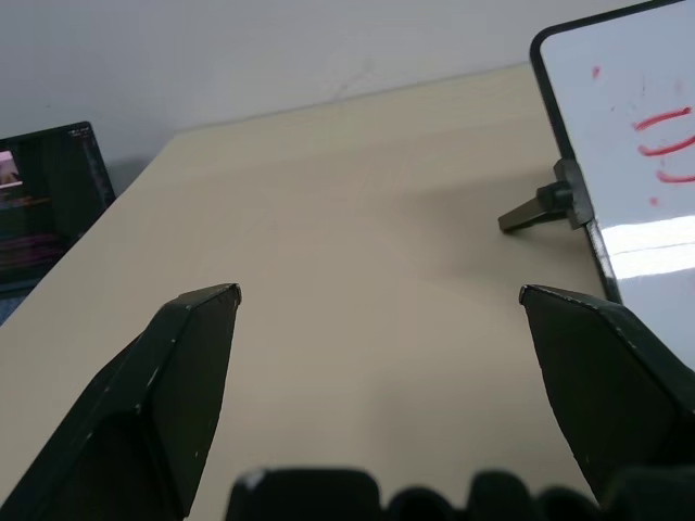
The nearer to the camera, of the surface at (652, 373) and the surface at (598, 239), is the surface at (652, 373).
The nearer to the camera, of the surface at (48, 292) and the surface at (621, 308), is the surface at (621, 308).
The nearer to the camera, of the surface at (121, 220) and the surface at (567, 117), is the surface at (567, 117).
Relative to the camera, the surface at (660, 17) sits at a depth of 20.4 centimetres.
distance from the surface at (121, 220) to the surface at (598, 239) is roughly 43.8 centimetres
